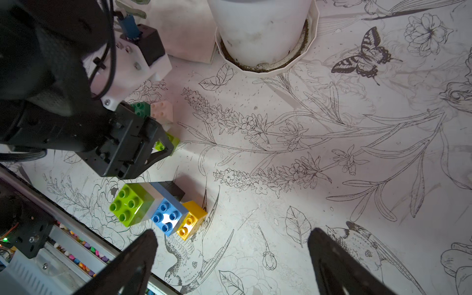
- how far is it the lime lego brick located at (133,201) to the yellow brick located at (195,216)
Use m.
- About 0.08 m
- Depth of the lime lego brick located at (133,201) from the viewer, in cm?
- About 18 cm
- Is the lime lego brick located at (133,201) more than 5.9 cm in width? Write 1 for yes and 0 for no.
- 0
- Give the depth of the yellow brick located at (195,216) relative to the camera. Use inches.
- About 9 in
